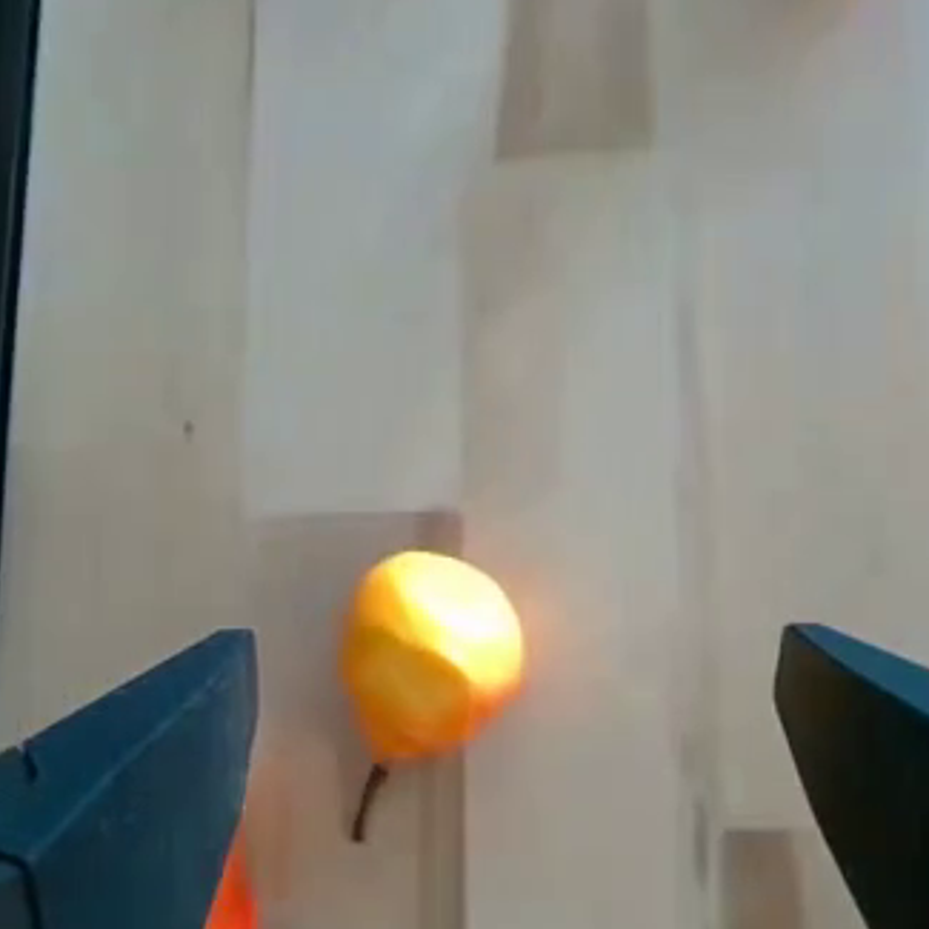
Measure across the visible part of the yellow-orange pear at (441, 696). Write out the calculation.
True span ≈ 2.6 cm
Edge pixels: (350, 696), (513, 696)
Apparent span = 513 − 350 = 163 px
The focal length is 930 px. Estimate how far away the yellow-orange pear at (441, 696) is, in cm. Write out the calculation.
Distance from the camera = focal length × true span ÷ apparent span = 930 × 2.6 ÷ 163 = 14.8 cm
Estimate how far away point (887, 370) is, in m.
0.16
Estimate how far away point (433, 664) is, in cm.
14.2
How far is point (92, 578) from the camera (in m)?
0.18
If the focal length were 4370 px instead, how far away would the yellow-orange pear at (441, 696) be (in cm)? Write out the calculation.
Distance from the camera = focal length × true span ÷ apparent span = 4370 × 2.6 ÷ 163 = 69.7 cm
